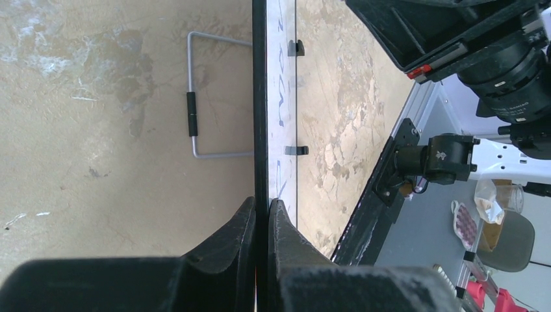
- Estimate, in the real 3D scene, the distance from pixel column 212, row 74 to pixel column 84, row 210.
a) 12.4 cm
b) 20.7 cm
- b
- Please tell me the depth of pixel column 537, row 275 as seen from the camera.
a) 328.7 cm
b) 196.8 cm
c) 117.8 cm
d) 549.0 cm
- b
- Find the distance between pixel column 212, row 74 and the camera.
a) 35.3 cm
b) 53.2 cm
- a
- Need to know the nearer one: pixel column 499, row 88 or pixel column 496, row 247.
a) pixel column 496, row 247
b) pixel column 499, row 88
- b
